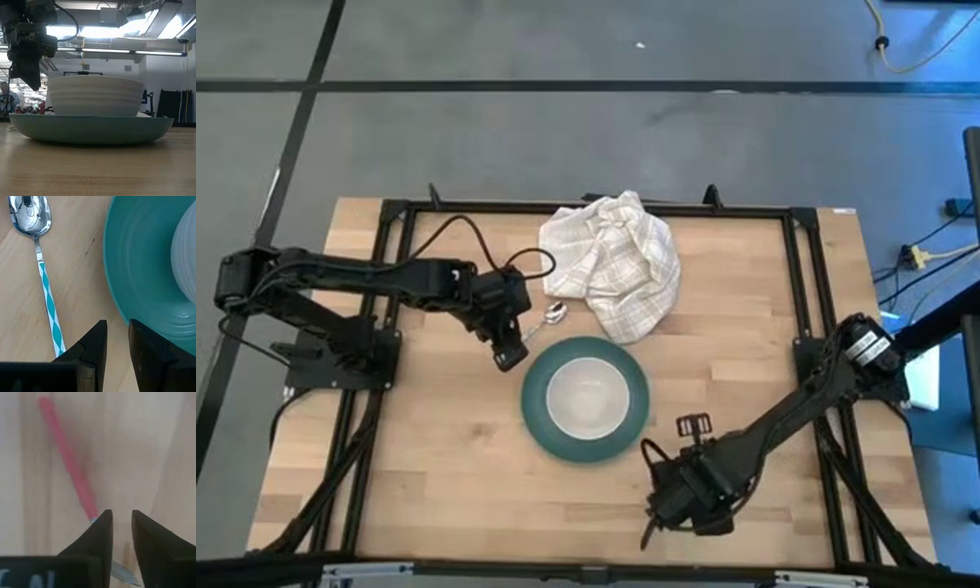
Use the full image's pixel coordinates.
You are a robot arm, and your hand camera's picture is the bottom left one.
Query: Must the jaws be moved left so they line up with the red-handled fork at <68, 463>?
Result: yes
Query: Where along the depth axis is the red-handled fork at <68, 463>, counting from the camera? Round it. Tell me briefly.
Result: The red-handled fork at <68, 463> has a depth from the camera of 6 inches.
